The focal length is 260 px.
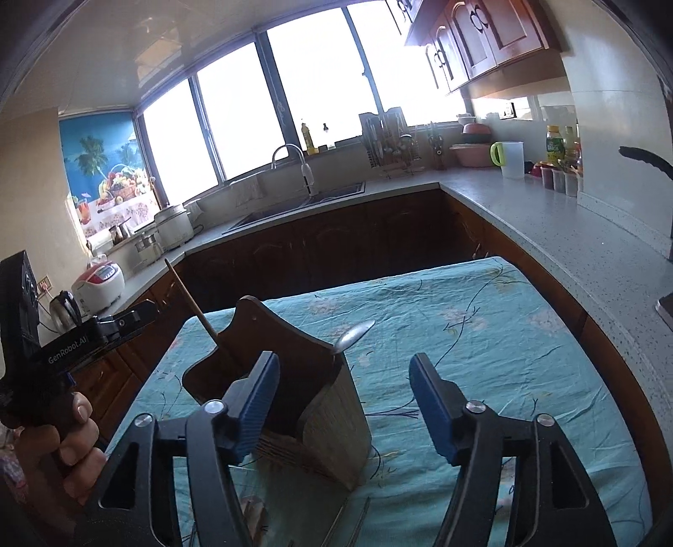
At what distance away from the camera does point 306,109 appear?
1.492 metres

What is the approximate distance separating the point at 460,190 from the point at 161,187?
234.5 centimetres

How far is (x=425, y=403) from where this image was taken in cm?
8.9

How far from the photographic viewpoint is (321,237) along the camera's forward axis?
3.983 ft

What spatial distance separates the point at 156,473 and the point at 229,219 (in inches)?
77.01

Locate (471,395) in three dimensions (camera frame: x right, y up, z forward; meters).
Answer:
(0.146, -0.120, 0.249)

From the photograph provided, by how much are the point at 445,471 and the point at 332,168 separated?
161.1cm

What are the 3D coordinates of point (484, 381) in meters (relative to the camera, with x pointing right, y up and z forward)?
(0.167, -0.109, 0.257)

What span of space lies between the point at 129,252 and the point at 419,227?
6.088ft

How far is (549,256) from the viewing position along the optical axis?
33.5 centimetres

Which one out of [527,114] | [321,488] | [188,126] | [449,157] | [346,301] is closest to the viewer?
[321,488]

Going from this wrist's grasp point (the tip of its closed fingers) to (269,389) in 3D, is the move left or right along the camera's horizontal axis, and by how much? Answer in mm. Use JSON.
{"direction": "left", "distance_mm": 30}

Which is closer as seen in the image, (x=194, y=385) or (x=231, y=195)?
(x=194, y=385)

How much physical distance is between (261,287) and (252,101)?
4.616 ft

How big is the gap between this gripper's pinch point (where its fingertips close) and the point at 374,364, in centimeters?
22.4

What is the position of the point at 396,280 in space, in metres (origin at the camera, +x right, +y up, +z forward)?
(0.104, 0.016, 0.494)

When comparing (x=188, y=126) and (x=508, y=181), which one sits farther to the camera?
(x=188, y=126)

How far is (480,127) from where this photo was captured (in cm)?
112.4

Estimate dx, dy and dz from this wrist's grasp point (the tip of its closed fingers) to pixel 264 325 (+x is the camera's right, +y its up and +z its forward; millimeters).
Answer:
(-60, 8, 63)

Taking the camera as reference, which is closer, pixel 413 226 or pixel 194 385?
pixel 194 385

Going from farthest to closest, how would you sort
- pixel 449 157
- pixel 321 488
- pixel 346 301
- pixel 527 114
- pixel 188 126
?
pixel 188 126 > pixel 449 157 > pixel 527 114 > pixel 346 301 > pixel 321 488

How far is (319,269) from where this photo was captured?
1.300 meters

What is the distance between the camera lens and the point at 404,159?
130.4cm

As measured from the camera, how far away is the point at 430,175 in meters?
1.175

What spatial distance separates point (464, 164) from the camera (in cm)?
123.5

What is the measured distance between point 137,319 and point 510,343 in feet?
1.350

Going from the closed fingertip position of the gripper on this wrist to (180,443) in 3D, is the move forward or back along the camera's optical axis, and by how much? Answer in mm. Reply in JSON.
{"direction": "back", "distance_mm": 71}
